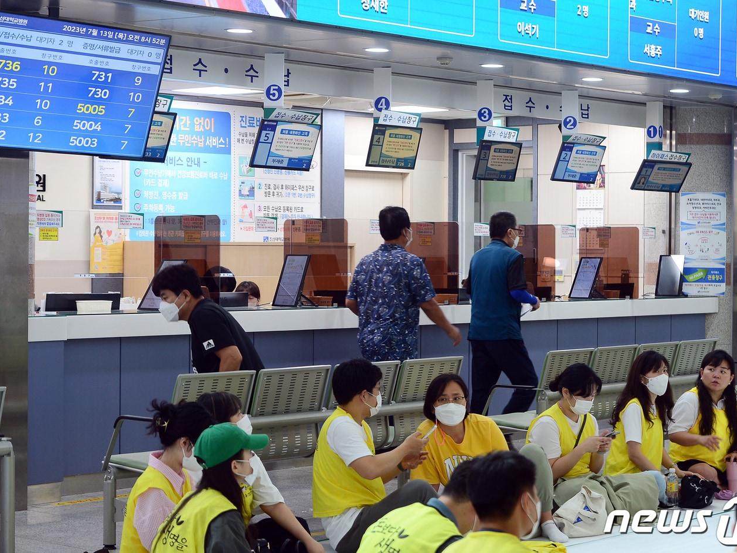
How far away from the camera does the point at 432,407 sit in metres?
4.54

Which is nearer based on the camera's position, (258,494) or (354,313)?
(258,494)

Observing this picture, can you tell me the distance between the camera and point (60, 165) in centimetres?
995

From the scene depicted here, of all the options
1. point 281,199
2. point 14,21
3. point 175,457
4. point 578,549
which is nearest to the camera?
point 175,457

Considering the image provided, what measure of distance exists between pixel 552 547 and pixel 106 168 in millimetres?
7393

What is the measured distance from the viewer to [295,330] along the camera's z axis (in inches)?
276

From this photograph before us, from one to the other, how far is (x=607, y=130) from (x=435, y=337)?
5.90 m

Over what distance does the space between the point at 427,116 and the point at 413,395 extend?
7.68m

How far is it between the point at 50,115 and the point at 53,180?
4.28m

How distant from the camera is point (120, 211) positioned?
1021 cm

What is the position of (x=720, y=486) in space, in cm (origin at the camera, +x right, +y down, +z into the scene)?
(184, 109, 570)

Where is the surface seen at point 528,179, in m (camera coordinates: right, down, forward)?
(1.93, -1.16, 13.15)

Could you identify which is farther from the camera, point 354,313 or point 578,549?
point 354,313

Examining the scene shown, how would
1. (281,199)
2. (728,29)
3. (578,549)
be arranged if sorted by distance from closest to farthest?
(578,549), (728,29), (281,199)

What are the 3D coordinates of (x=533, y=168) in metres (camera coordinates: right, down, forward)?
(1.98, -1.30, 13.12)

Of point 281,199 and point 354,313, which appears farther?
point 281,199

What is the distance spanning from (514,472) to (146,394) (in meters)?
4.23

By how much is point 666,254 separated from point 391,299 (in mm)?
4823

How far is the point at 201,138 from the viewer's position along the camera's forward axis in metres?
10.7

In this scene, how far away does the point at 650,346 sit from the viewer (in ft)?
23.7

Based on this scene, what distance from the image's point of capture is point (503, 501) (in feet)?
8.32

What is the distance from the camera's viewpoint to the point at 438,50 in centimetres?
747

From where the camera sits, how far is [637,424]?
211 inches
